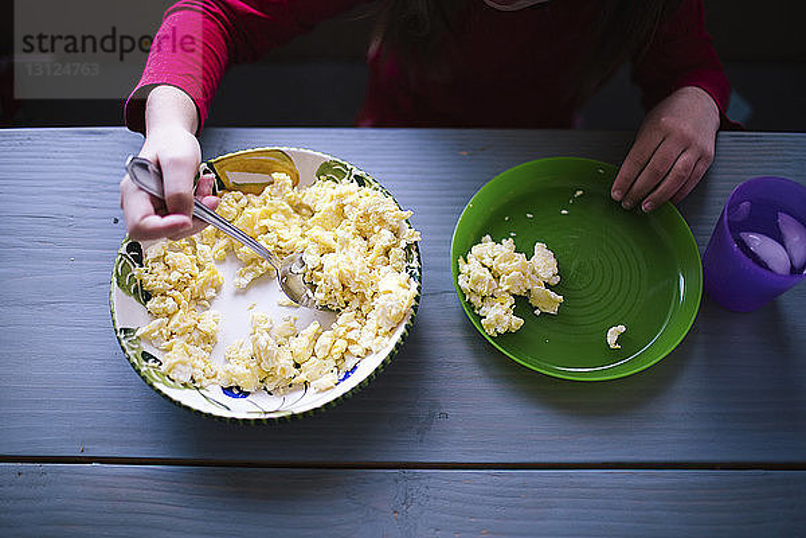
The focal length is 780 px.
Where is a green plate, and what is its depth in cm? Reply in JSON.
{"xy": [589, 268], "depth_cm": 65.0}
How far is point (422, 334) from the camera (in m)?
0.63
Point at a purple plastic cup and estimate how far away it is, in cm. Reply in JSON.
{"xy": [738, 261], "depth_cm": 59.8}
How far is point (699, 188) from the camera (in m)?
0.69
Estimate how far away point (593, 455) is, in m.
0.59
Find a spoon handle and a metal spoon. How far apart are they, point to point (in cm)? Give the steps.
Spoon handle: pixel (200, 210), depth ≈ 59.0 cm
Metal spoon: pixel (212, 218), depth ≈ 59.4 cm
Gap in the image plane ≈ 1.0 cm
Depth gap = 59.4 - 59.0 = 0.4 cm
Straight-line distance = sqrt(gap in the image plane^2 + depth gap^2) = sqrt(1.0^2 + 0.4^2) = 1.1 cm
